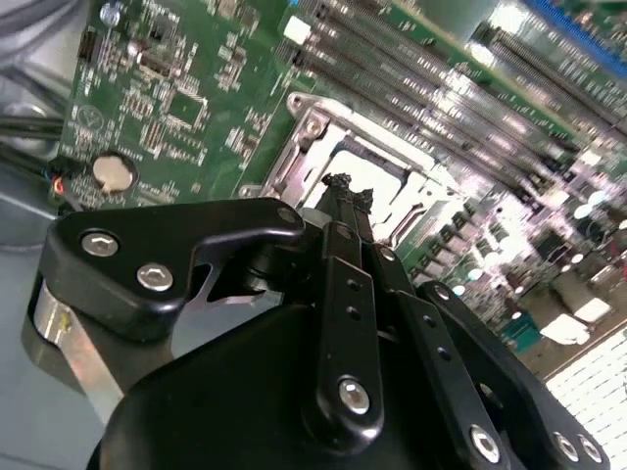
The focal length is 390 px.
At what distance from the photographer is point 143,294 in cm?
6.8

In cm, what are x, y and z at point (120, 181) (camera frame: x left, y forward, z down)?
(10.1, 20.3, -2.7)

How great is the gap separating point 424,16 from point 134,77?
0.133 m

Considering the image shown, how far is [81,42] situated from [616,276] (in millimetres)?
300

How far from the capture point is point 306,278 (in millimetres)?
109

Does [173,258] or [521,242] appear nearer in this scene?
[173,258]

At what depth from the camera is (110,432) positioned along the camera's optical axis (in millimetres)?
52

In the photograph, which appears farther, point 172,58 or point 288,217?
point 172,58

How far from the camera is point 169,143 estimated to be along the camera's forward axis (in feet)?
0.647

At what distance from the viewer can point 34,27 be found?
0.182 metres

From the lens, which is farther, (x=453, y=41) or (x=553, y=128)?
(x=553, y=128)

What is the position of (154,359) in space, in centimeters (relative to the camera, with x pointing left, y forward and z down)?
(2.8, 6.9, 2.3)

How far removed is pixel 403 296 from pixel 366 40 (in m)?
0.120

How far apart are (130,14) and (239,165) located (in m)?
0.081

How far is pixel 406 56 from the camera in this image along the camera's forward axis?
16.9 centimetres

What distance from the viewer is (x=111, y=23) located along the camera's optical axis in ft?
0.546

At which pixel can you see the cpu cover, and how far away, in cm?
[367, 156], 19.5 cm

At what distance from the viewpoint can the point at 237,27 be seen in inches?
6.63
